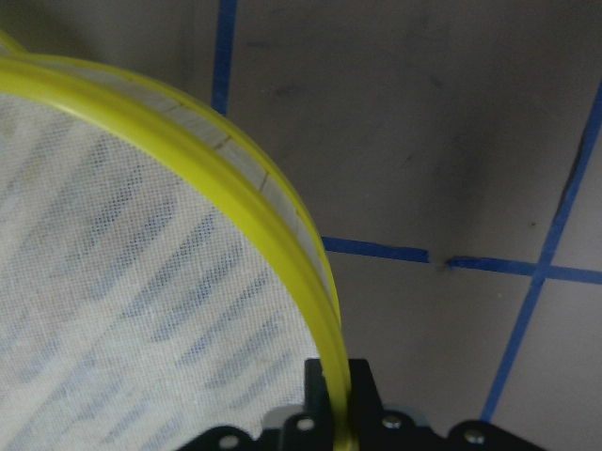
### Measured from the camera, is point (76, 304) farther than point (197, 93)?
nope

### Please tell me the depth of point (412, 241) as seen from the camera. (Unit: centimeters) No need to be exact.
Its depth is about 30 cm.

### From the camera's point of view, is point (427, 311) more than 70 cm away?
nope

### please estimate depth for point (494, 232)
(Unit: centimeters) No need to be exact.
About 30 cm.

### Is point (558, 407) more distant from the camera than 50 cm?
nope

